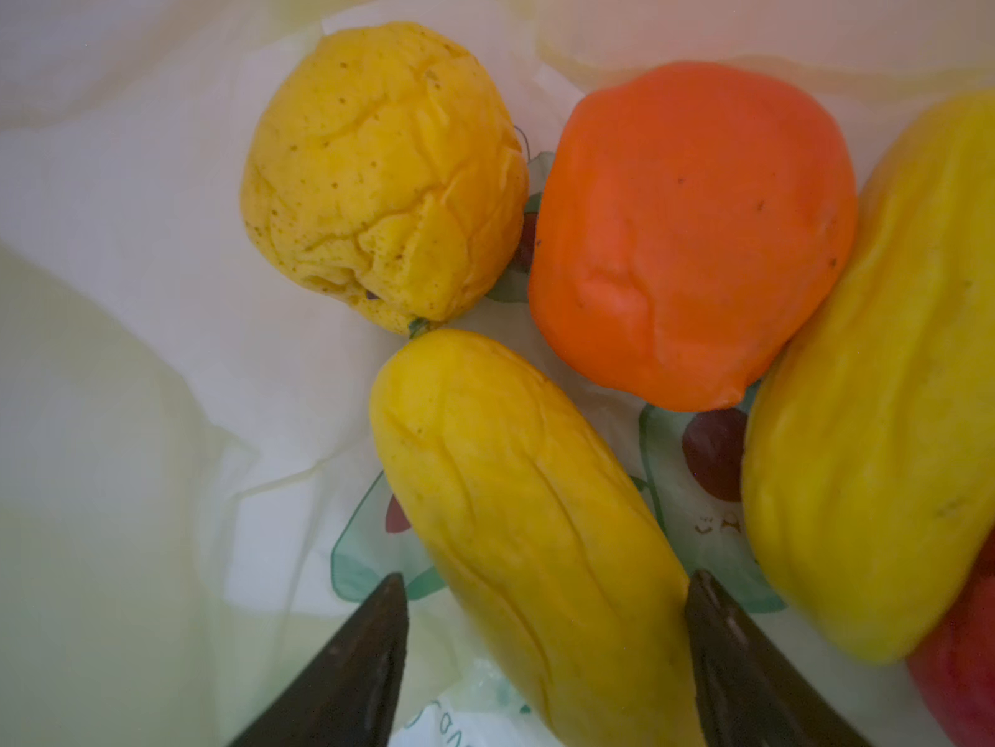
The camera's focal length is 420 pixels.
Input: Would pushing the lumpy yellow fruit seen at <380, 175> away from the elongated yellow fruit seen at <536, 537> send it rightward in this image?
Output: No
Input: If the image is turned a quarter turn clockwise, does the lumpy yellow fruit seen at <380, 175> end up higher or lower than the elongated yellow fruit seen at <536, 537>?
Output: Higher
